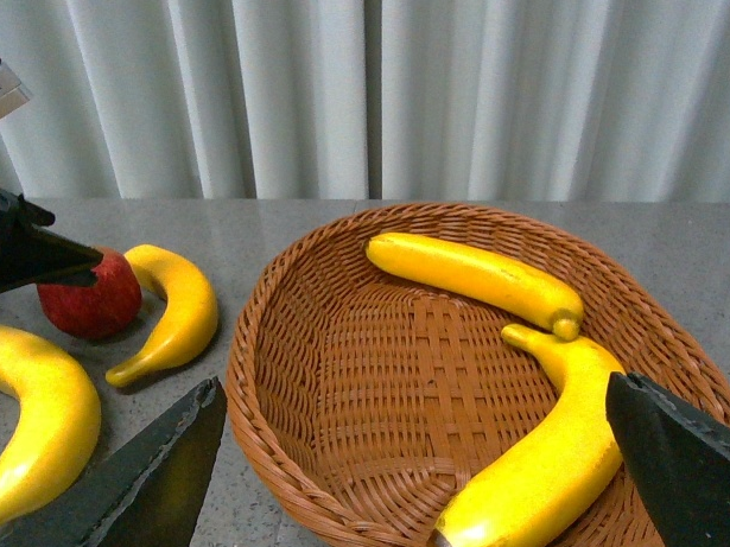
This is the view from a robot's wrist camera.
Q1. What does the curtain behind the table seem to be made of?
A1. It seems to be made of pale fabric hanging in folds.

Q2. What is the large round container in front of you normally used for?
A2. It is normally used for holding or carrying things such as fruit or bread.

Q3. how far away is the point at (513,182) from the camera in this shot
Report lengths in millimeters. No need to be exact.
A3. 662 mm

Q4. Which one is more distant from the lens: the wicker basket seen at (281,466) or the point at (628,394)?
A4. The wicker basket seen at (281,466)

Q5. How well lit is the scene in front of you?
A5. Evenly and clearly lit

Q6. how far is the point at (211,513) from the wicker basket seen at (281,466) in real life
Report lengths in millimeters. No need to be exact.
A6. 82 mm

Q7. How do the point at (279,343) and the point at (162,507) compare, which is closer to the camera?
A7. The point at (162,507)

